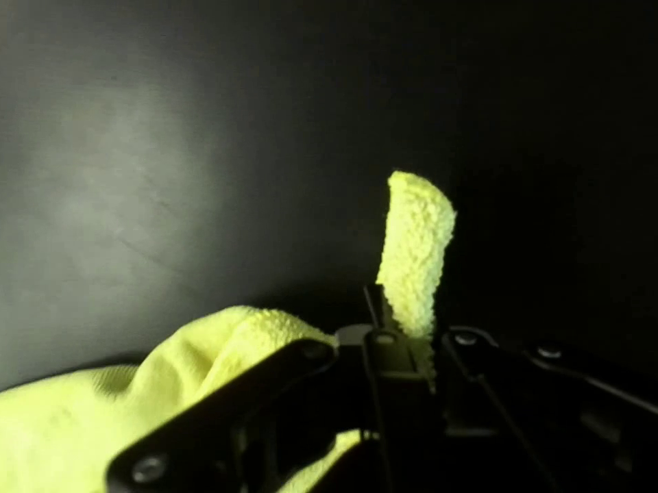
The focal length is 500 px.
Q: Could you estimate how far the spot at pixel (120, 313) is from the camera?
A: Around 255 mm
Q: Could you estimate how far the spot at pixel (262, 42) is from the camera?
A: Around 208 mm
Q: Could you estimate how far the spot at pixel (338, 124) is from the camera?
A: Around 211 mm
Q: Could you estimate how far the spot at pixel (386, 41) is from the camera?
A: Around 200 mm
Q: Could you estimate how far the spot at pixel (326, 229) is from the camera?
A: Around 222 mm
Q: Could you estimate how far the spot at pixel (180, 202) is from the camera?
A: Around 234 mm
